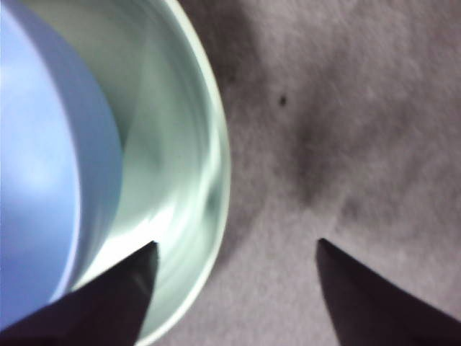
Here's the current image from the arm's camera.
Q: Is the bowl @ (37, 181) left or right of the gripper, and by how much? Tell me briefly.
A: 4.1 in to the left, roughly.
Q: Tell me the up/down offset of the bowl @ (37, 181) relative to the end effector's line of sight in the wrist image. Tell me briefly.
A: Estimate: 0.3 in up.
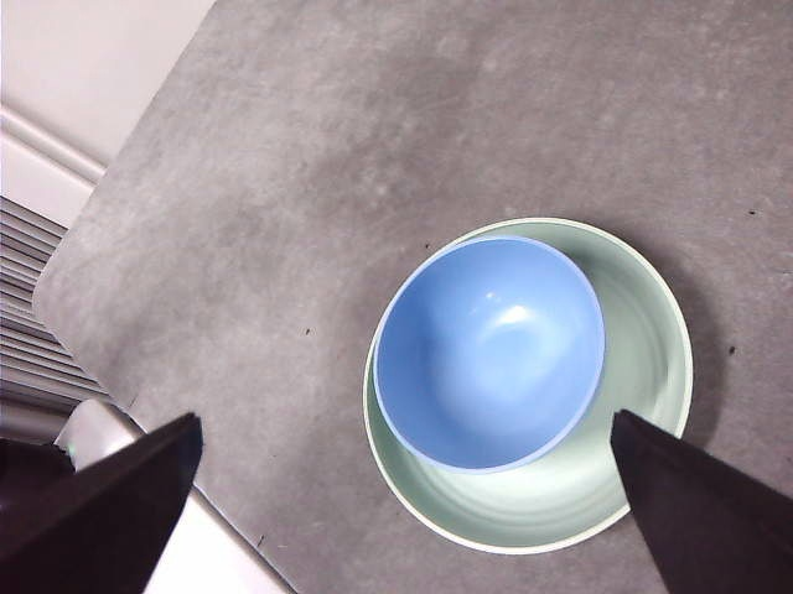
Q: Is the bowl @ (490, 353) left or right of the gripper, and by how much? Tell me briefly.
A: 2.1 in to the right, roughly.
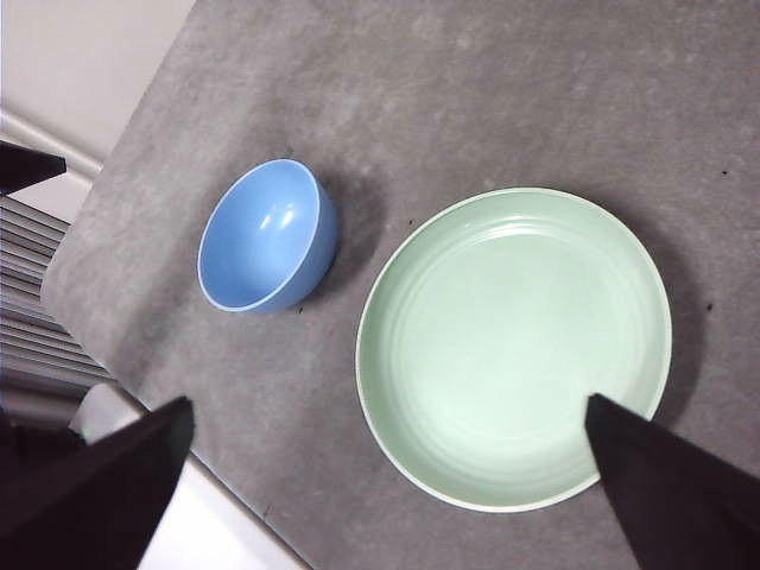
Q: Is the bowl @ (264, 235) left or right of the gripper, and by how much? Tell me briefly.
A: 4.6 in to the left, roughly.
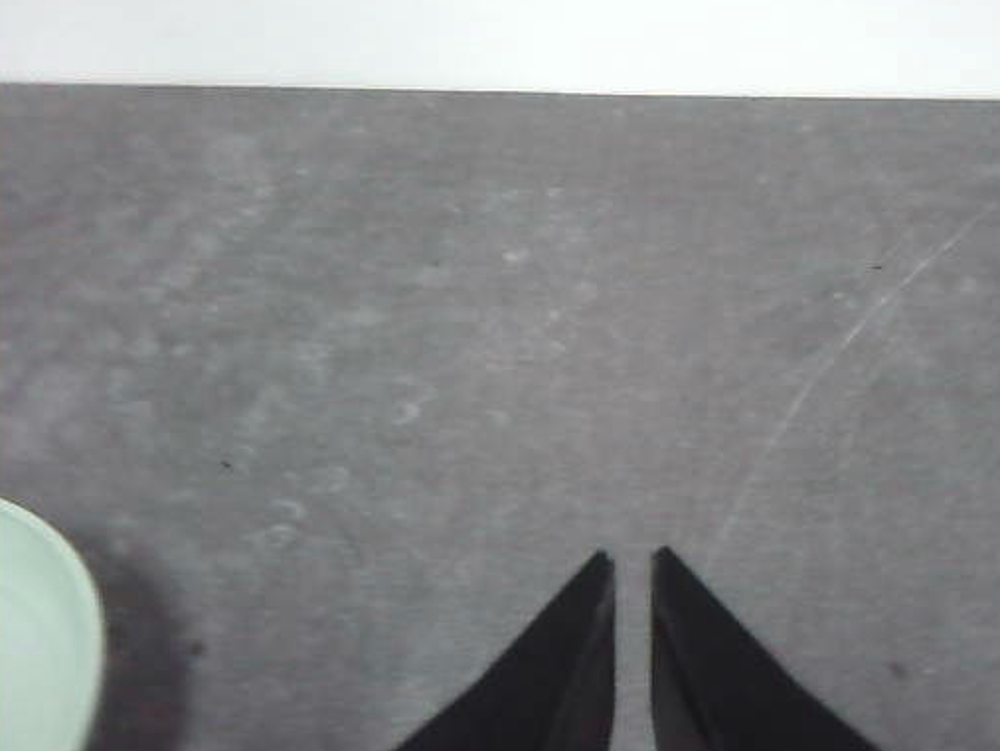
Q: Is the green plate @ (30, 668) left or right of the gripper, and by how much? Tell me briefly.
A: 6.4 in to the left, roughly.
